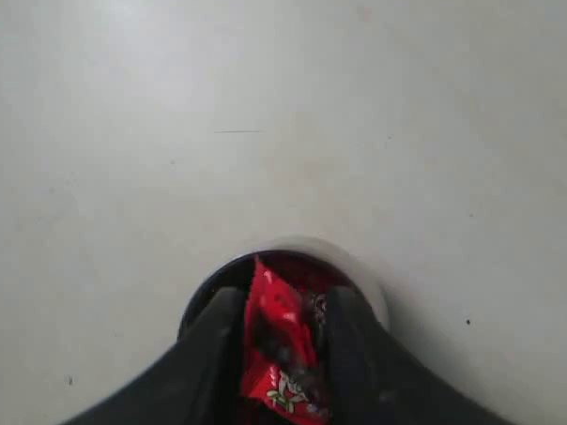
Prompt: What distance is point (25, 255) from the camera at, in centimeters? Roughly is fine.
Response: 25 cm

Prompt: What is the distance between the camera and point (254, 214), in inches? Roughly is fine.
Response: 9 in

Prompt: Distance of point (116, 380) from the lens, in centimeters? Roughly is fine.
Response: 24 cm

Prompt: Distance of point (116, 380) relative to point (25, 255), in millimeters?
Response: 84 mm

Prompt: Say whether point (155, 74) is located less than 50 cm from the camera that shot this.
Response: yes

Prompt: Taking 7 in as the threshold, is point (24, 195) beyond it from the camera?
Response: yes

